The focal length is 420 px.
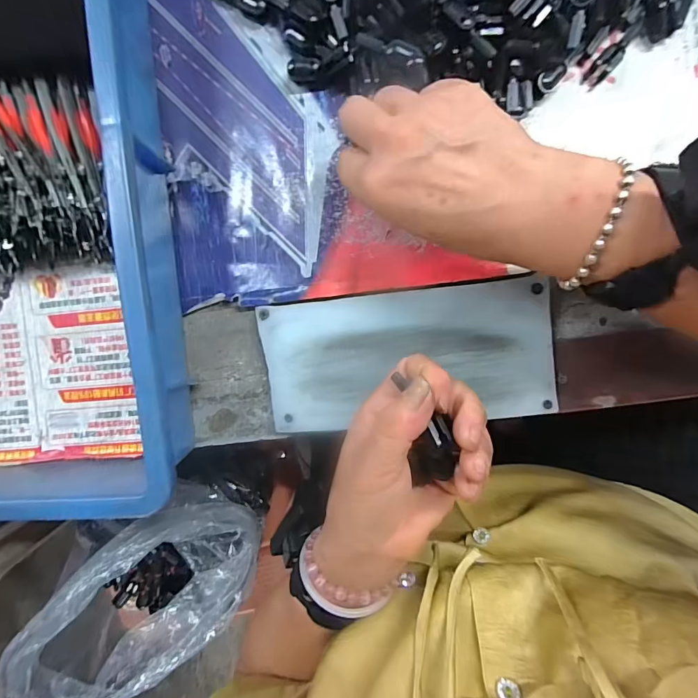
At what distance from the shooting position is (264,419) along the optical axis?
1.023 feet

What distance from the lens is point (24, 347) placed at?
316 mm

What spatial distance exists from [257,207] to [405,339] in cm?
14.2

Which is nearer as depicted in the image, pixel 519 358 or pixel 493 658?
pixel 493 658

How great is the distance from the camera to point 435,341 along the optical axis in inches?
11.47

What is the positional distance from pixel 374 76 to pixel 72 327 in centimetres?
27.9

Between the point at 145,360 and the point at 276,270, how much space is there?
11.4 cm

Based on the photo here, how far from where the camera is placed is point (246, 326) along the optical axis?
0.308m

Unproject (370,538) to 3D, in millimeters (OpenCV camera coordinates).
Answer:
(11, 105, 230)

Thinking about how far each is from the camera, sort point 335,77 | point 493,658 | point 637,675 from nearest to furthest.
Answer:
point 637,675 < point 493,658 < point 335,77

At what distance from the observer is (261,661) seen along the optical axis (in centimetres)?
31.1

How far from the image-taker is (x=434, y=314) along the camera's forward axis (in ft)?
0.951

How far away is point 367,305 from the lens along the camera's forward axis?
294 millimetres

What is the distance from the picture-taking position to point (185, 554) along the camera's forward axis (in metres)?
0.434

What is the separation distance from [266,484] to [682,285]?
0.436 m

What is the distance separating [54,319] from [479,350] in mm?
315

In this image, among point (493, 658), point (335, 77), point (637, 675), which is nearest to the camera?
point (637, 675)

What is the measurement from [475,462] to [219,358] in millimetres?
197

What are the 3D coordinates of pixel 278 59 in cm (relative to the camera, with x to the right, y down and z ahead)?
(-5.1, -20.4, 29.8)

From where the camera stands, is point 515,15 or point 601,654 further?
point 515,15

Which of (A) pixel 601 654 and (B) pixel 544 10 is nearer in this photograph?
(A) pixel 601 654

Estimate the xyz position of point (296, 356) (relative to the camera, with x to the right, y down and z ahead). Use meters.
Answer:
(-0.038, 0.006, 0.298)

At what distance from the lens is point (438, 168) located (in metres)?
0.206
